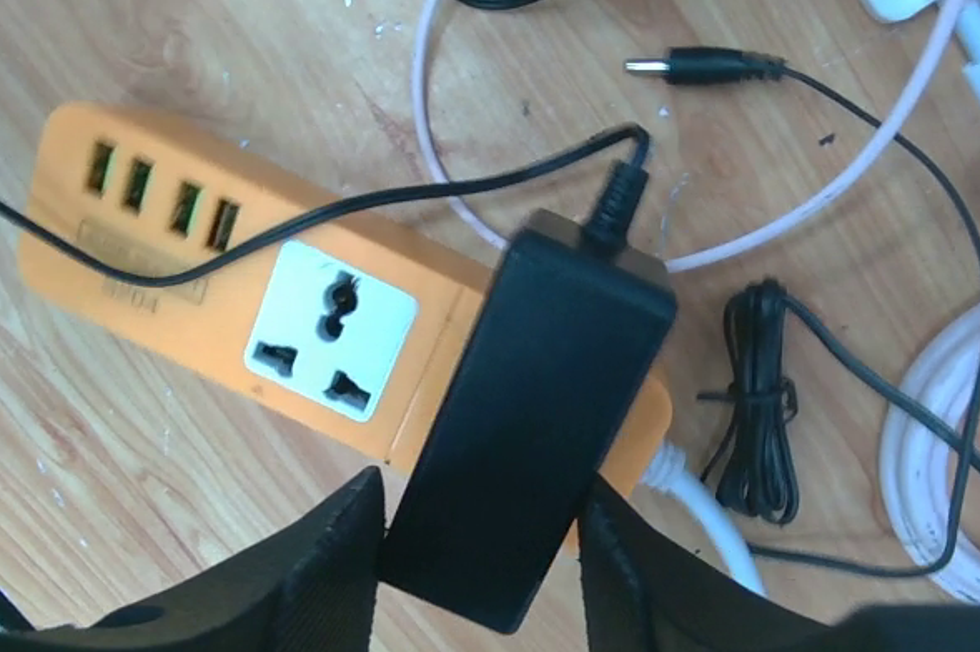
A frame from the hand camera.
Determine whether the strip seen at 160,318 lies to the left or right of the gripper fingers in image coordinates.
(A) left
(B) right
A

For the black plug seen at 524,409 to end up at the strip seen at 160,318, does it shift right or left?
(A) left
(B) right
A

